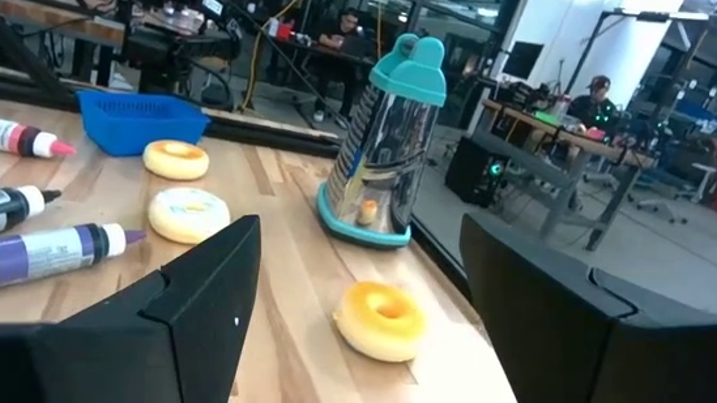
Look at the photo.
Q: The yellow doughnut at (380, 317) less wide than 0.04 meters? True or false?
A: False
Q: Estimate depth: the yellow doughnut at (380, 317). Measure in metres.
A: The depth is 0.355 meters.
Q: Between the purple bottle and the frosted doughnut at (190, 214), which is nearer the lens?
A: Closer: the purple bottle
